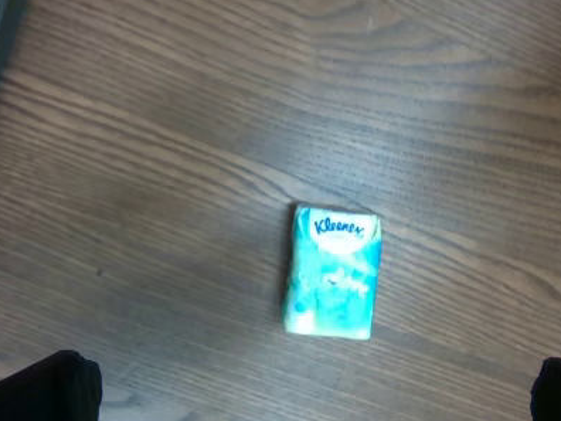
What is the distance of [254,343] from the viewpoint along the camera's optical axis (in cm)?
29.5

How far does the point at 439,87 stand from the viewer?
295 millimetres

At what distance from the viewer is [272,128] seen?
0.289m

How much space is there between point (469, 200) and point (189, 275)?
0.619 feet

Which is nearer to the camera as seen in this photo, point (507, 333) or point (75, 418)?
point (75, 418)

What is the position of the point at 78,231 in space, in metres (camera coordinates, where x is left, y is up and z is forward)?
(0.121, -0.013, 0.286)

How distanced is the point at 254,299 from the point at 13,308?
5.66 inches

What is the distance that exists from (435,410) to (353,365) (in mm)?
67

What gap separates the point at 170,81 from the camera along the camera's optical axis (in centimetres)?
28.5

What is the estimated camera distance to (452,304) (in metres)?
0.301

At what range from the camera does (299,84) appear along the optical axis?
28.9 cm

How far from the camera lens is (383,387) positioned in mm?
301

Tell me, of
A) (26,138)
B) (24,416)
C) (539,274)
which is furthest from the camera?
(539,274)

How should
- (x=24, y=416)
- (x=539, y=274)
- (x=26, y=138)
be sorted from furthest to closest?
(x=539, y=274)
(x=26, y=138)
(x=24, y=416)

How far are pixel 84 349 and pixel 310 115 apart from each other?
0.201 m

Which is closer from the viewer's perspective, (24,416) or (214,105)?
(24,416)

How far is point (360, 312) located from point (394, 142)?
4.35 inches

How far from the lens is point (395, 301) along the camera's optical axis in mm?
299

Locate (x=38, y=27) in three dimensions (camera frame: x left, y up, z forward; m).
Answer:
(0.141, 0.107, 0.279)

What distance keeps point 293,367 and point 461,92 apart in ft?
0.690

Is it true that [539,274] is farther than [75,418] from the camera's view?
Yes

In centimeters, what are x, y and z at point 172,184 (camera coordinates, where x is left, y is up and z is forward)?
(6.6, 1.6, 28.7)

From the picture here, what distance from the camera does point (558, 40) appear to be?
29.8cm
